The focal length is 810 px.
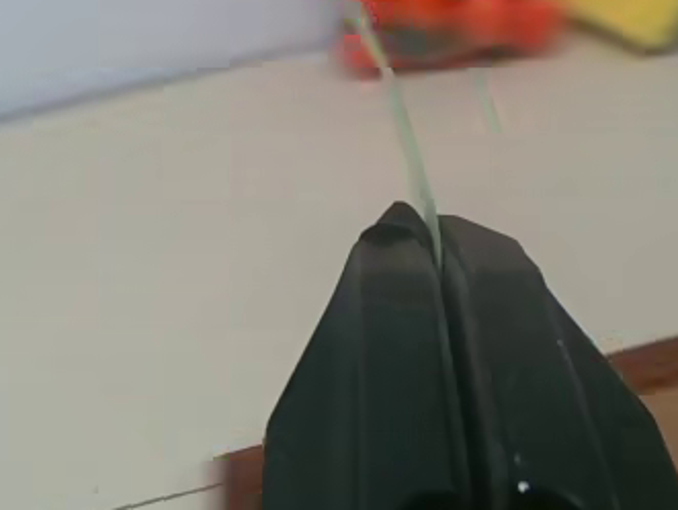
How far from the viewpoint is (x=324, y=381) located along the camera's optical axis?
7.0 cm

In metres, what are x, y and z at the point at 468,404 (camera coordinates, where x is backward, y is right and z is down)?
(-0.066, 0.010, 0.012)

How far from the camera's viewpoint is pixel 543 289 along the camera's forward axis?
7.7 centimetres

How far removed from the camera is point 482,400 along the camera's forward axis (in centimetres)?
6.5

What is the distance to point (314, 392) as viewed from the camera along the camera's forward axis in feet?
0.228

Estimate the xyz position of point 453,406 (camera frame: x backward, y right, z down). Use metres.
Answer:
(-0.065, 0.009, 0.012)

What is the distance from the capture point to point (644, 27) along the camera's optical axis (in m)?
0.456

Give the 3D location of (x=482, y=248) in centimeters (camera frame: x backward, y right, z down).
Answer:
(-8.3, 1.5, -0.1)

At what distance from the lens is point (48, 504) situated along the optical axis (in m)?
0.294

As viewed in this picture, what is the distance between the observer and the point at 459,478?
6.1 centimetres

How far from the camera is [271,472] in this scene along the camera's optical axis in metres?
0.065

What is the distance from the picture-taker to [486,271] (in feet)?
0.257
